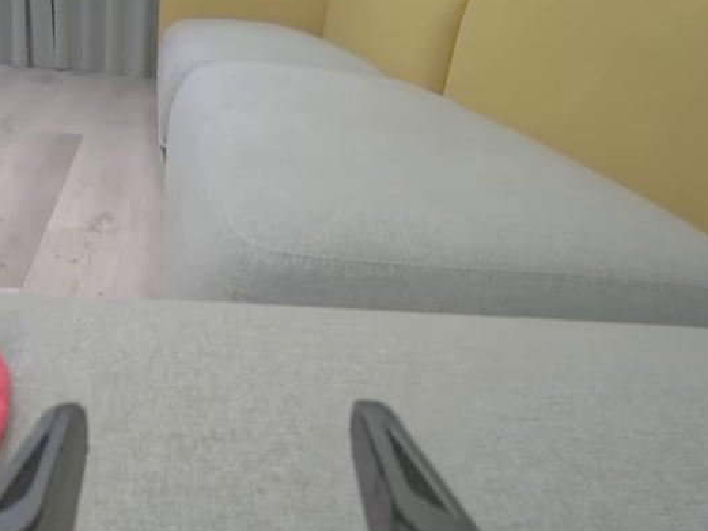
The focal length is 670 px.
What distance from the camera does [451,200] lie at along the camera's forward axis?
0.677 meters

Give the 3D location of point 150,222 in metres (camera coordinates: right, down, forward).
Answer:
(-0.467, -0.105, 1.510)

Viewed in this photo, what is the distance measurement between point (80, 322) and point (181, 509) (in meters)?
0.148

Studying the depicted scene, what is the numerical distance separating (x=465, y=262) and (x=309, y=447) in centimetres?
38.8

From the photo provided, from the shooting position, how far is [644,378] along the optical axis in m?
0.346

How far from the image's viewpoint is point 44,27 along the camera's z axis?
3.225 m

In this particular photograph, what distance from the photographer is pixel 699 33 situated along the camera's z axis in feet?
3.133

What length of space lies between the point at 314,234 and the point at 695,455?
36.1 cm

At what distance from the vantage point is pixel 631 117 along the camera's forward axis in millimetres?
1043

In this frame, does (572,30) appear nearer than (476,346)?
No

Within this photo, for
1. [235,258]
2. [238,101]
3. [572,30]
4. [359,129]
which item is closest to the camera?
[235,258]

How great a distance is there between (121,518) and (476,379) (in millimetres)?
179

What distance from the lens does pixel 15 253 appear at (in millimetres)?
1220

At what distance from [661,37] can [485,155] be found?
1.102 ft

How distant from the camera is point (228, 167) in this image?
0.732 meters

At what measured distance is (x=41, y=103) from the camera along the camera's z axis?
2.510m

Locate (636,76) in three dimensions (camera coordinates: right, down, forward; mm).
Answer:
(378, -252, 1045)

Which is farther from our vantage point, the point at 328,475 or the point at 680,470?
the point at 680,470

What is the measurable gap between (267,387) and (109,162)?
1791 millimetres

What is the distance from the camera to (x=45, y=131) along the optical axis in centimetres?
212.6

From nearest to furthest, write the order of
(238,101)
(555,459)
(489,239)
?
(555,459) → (489,239) → (238,101)

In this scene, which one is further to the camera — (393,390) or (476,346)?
(476,346)

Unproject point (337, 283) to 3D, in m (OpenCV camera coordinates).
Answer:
(-0.014, 0.015, 0.562)
